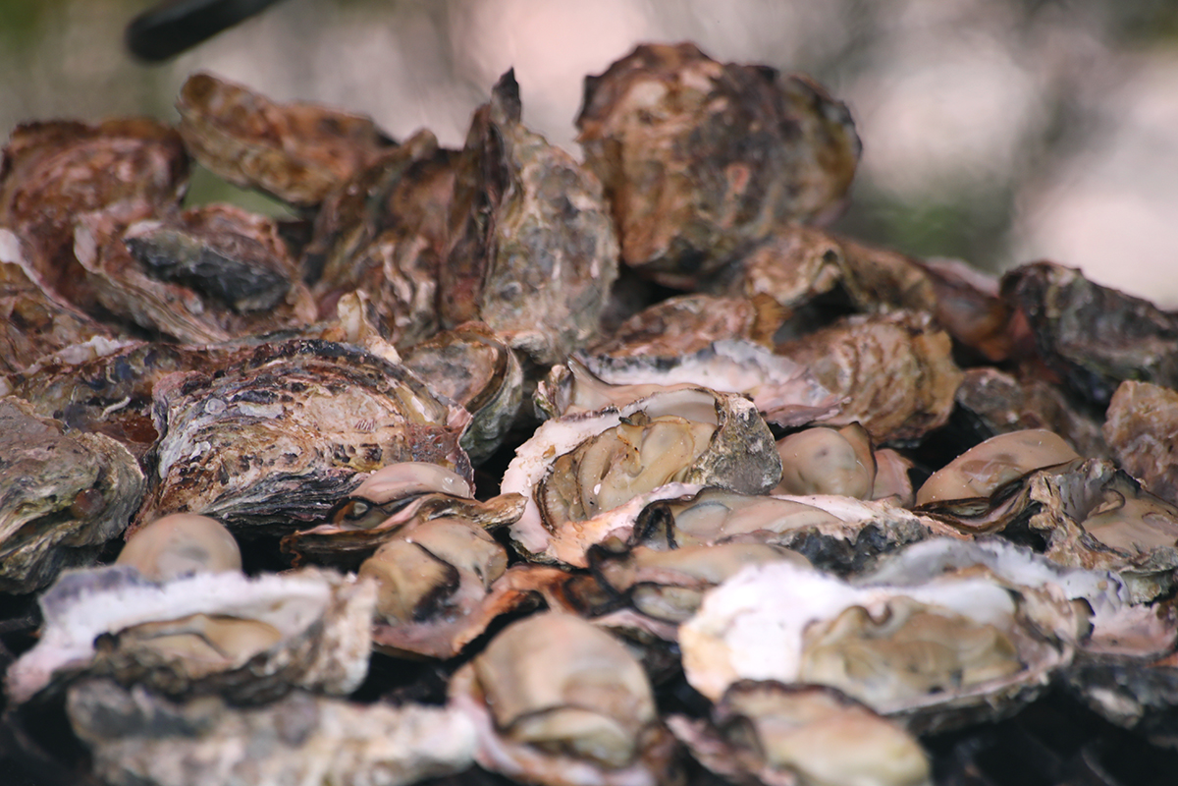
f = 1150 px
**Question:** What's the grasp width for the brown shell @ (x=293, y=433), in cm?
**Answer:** It measures about 5.0cm.

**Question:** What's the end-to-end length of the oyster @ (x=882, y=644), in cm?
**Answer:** Maybe 8.3cm.

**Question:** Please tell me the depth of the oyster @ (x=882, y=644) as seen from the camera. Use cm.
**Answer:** Close to 24.4cm.

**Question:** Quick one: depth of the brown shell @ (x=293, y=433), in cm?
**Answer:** Roughly 32.1cm from the viewpoint.

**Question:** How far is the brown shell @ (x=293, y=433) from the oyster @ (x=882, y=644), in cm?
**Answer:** Somewhere around 16.9cm.

